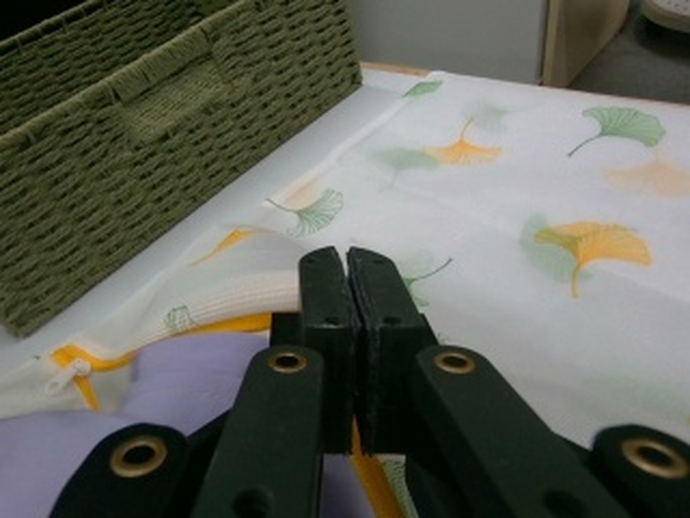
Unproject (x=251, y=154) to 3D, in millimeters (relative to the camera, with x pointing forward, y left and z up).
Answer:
(383, 78, 87)

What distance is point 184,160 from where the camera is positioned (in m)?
0.340

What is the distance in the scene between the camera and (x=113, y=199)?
30.8cm

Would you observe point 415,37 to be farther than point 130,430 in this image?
Yes

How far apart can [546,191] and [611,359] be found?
119 mm

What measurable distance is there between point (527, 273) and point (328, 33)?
0.270 m

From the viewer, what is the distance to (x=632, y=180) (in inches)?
11.38

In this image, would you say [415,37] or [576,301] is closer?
[576,301]

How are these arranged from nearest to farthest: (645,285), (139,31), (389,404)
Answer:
(389,404) < (645,285) < (139,31)

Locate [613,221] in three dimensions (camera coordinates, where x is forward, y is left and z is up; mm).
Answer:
(269, -145, 21)

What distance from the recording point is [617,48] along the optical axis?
5.012 feet

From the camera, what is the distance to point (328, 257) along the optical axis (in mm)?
111

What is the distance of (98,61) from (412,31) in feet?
3.729

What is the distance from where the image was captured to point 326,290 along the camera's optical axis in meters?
0.091

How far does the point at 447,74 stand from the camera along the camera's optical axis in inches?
16.72

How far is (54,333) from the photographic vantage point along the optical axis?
295 millimetres

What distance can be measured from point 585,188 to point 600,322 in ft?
0.324

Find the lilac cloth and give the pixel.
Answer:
(169, 404)
